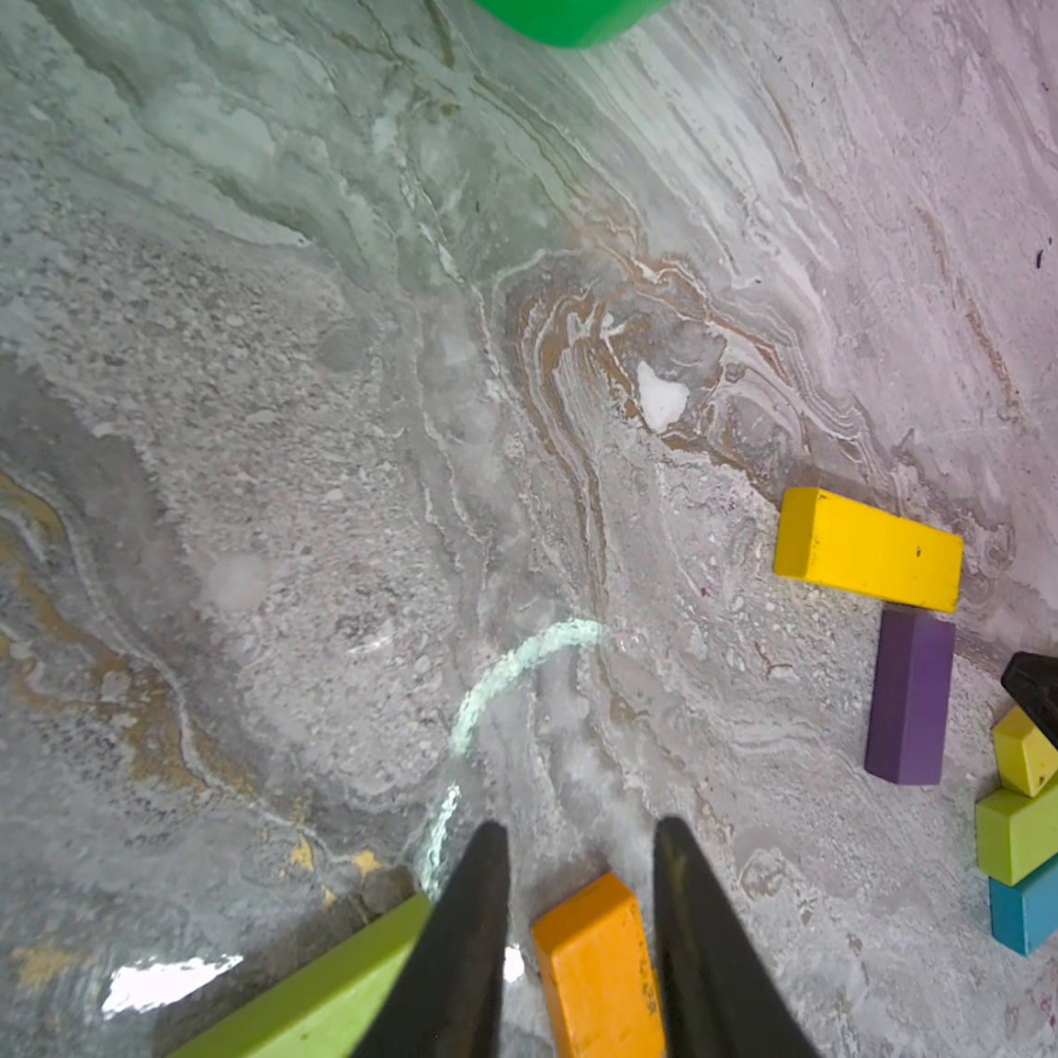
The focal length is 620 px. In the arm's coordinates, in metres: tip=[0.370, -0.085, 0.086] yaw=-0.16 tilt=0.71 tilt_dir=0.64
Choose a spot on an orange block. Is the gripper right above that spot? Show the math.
Orange block: at (601, 968)
Spot straight below the gripper: (434, 715)
Gap right in the picture ≈ 0.040 m
Gap up in the picture ≈ -0.065 m
Picture right, in the arm's axes = (cos(yaw), sin(yaw)) = (cos(-0.16), sin(-0.16)) = (0.987, -0.159)
Picture up, in the arm's axes = (-sin(yaw), cos(yaw)) = (0.159, 0.987)
Move = gap right × picture right + gap up × picture up = 0.040 × (0.987, -0.159) + (-0.065) × (0.159, 0.987) = (0.029, -0.071) m
Target = tip + move = (0.370, -0.085) + (0.029, -0.071) = (0.399, -0.156) m
Distance to move = √(0.029² + (-0.071)²) = 0.077 m
Lined up (within 0.02 m)? 0.077 ≥ 0.02, so no
